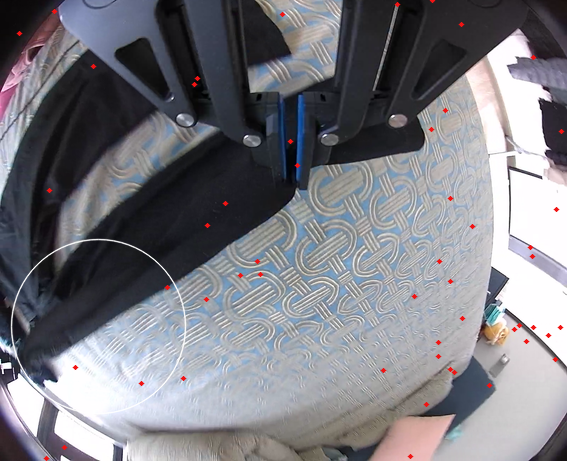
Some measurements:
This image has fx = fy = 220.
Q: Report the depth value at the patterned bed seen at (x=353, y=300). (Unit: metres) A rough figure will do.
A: Approx. 0.32m
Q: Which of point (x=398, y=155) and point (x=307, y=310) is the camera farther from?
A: Point (x=307, y=310)
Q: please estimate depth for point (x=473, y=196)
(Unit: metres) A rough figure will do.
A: Approx. 0.32m
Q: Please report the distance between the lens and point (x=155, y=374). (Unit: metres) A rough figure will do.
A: Approx. 0.31m
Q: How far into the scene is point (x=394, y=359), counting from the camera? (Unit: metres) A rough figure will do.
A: Approx. 0.45m
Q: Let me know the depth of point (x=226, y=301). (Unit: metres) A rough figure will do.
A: Approx. 0.27m
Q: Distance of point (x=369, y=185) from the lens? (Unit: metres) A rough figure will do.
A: Approx. 0.26m
